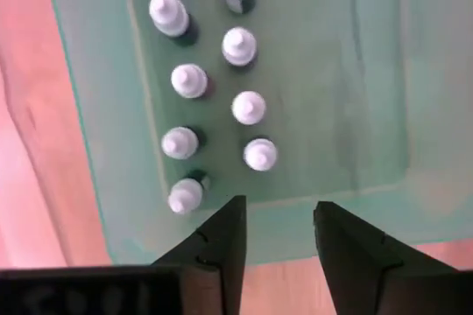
<question>I need to line up with the tray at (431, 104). How far sideways?</question>
<answer>Just about 104 millimetres to the right.</answer>
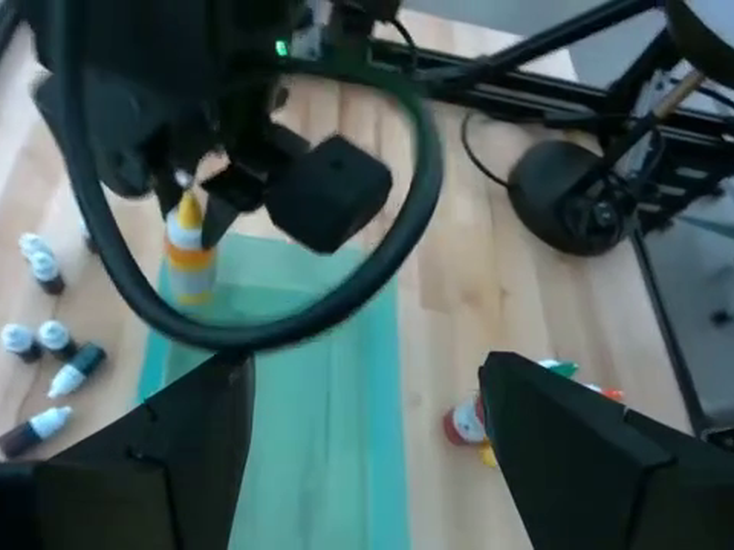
<question>I need to line up with the yellow-orange dropper bottle at (190, 262). How far sideways?</question>
<answer>Just about 98 millimetres to the left.</answer>
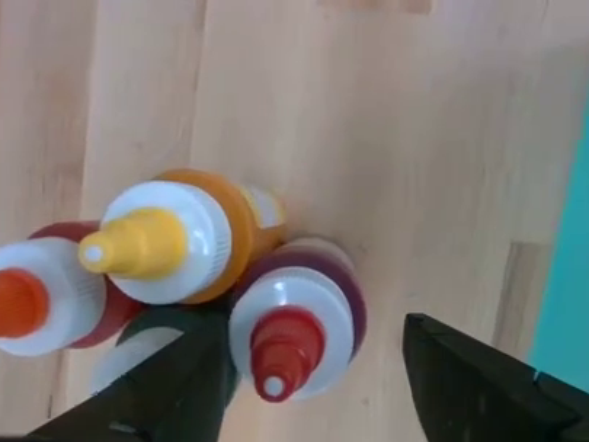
<question>I need to line up with the orange-tipped bottle at (23, 308). How far sideways?</question>
<answer>Just about 65 millimetres to the left.</answer>
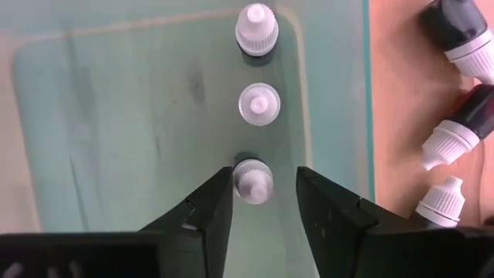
<question>I need to line up with the food coloring bottle at (253, 179). How far sideways?</question>
<answer>Just about 7 millimetres to the left.</answer>
